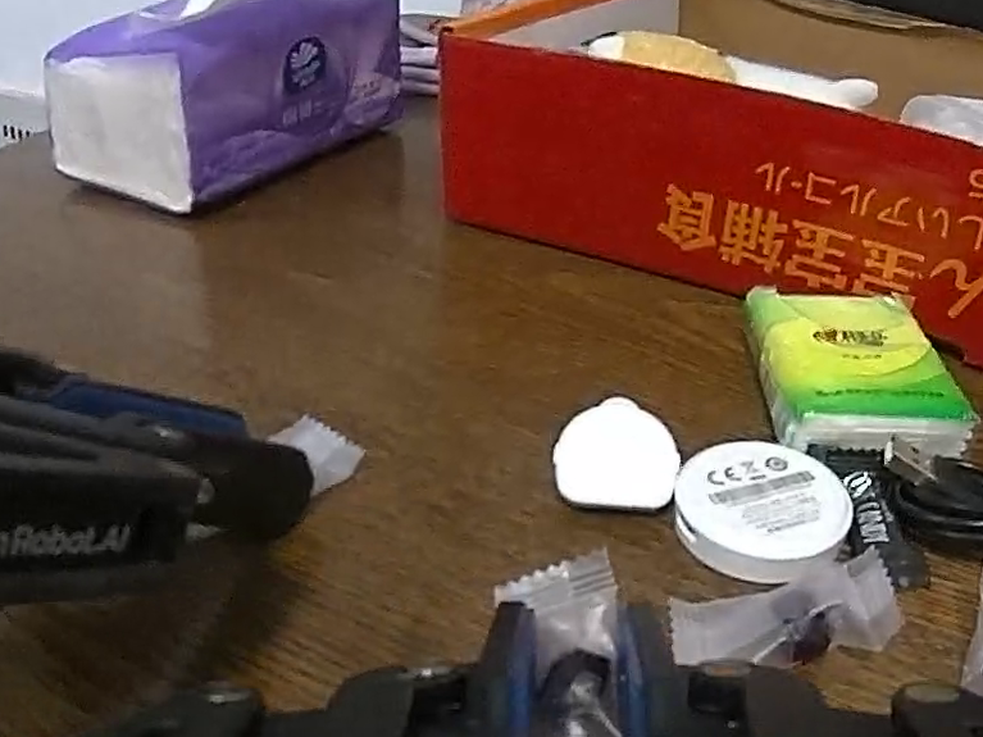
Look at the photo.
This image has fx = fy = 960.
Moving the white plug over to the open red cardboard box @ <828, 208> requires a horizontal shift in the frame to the right.
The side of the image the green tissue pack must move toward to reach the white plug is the left.
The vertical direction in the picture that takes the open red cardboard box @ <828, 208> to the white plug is down.
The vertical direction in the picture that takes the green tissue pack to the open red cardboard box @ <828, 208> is up.
